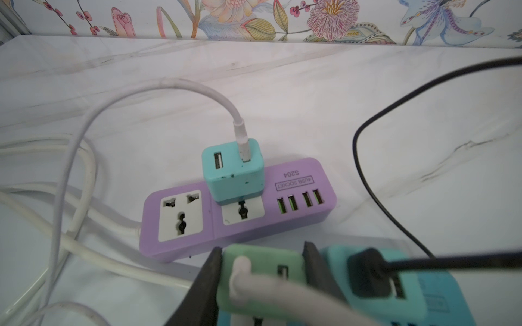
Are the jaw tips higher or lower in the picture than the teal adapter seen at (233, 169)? Lower
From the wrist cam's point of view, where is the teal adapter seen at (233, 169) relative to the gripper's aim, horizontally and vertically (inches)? 0.6 inches to the left and 1.1 inches up
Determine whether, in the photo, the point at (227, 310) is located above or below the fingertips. Below
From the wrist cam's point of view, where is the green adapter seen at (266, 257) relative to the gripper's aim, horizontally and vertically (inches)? 0.2 inches to the right and 0.4 inches up
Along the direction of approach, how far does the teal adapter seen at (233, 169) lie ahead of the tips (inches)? About 1.6 inches
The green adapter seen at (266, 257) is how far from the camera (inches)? About 3.3 inches
